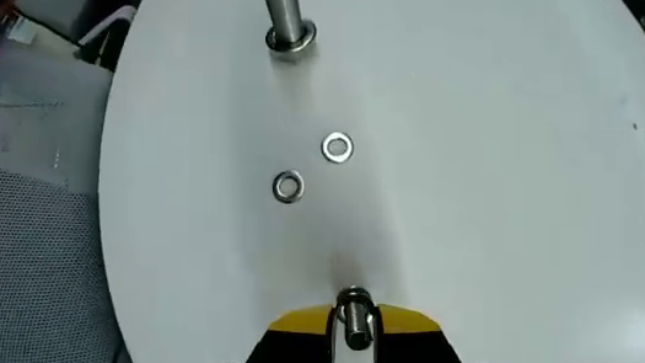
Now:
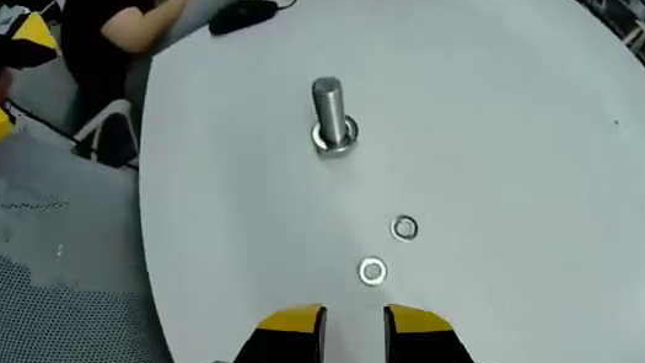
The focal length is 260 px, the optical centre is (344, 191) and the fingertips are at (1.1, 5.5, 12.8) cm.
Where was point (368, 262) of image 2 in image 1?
[287, 176]
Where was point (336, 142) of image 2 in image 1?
[288, 41]
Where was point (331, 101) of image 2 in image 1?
out of view
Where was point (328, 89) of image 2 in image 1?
out of view
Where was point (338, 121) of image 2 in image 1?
[291, 19]
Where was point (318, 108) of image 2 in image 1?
[269, 3]
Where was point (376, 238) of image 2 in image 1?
[302, 151]
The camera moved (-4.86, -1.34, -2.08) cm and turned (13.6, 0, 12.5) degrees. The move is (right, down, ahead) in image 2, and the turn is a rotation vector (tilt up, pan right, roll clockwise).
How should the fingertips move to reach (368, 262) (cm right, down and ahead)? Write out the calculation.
Same point in image 1: (287, 176)
Lens distortion: small
Corrected for the turn = (287, 176) rotated by (-13.6, 0, -12.5) degrees = (291, 251)
Shift in x = 291 − 368 = -77 px
Pixels from centre = 291 − 344 = -53 px
Depth = (focal length × move right − pixels from centre × move ahead) ÷ shift = (260 × (-4.86) − (-53) × (-2.08)) ÷ (-77) = (-1263.6 − 110.24) ÷ (-77) = -1373.84 ÷ (-77) = 17.8 cm
Right of the camera ≈ 1.7 cm
Down from the camera ≈ 5.0 cm
Offset = (right, down, depth) − fingertips = (1.7, 5.0, 17.8) − (1.1, 5.5, 12.8) = (0.6, -0.5, 5.0) cm
Between the fingers? no
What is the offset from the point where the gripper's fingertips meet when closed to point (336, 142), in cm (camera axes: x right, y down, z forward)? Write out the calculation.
Same point in image 1: (288, 41)
Lens distortion: too large to triangulate
Estimated depth ≈ 19.4 cm
Right of the camera = (x − centre x) × depth ÷ focal length = (336 − 344) × 19.4 ÷ 260 = -0.6 cm
Down from the camera = (y − centre y) × depth ÷ focal length = (142 − 191) × 19.4 ÷ 260 = -3.7 cm
Offset = (right, down, depth) − fingertips = (-0.6, -3.7, 19.4) − (1.1, 5.5, 12.8) = (-1.7, -9.2, 6.6) cm
Between the fingers? no
